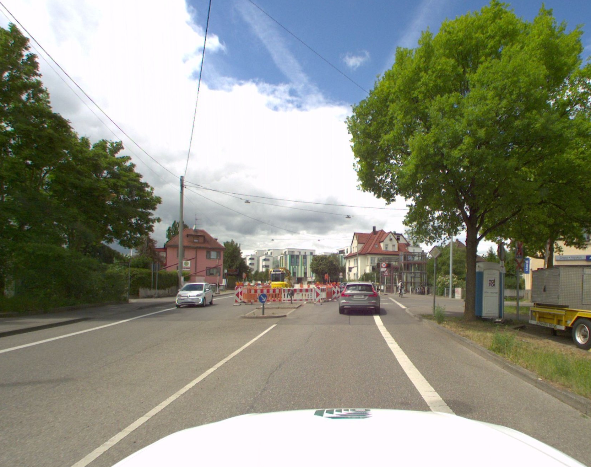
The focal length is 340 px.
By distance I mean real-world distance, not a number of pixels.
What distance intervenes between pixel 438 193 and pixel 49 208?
616 inches

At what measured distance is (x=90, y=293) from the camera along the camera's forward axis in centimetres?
2008

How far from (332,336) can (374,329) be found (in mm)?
1832

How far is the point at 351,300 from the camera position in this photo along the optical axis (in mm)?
14242

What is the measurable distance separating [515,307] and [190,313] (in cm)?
1758

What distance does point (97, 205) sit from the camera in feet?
60.5

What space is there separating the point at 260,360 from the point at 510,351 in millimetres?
4713

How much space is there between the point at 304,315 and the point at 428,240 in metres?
6.54

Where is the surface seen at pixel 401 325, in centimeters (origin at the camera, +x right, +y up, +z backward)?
(360, -303, -1087)

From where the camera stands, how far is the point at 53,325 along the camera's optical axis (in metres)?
12.8

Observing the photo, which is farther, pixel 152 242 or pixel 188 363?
pixel 152 242

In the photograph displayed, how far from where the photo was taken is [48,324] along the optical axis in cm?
1258

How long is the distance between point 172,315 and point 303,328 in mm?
8115

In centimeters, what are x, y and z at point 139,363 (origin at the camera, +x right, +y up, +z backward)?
(-290, -244, -665)

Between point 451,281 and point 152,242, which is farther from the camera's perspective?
point 152,242

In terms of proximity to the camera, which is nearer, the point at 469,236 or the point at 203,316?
the point at 469,236

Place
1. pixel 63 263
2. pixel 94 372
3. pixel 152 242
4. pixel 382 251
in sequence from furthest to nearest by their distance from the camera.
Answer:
pixel 382 251
pixel 152 242
pixel 63 263
pixel 94 372

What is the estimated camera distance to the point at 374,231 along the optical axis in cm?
7670

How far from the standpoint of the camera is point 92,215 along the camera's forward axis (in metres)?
18.8

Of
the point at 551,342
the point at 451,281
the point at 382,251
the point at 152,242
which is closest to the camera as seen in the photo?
the point at 551,342

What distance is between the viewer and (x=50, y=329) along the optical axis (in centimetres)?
1215

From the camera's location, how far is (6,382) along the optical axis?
5705 millimetres

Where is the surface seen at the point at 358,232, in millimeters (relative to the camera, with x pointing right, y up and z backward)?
(14704, -26, -76832)
